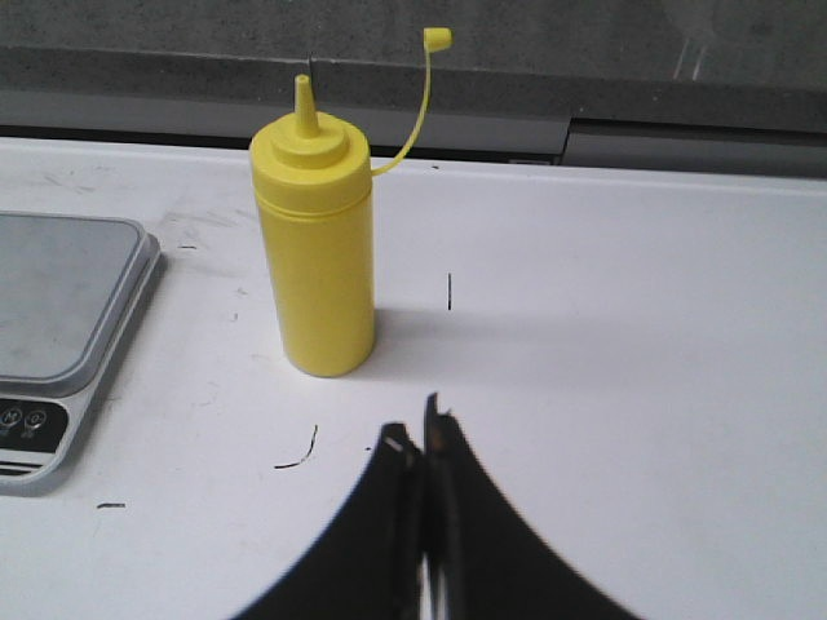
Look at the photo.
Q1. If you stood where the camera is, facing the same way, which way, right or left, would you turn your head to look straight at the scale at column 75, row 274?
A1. Left

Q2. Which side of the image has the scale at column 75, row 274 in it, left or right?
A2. Left

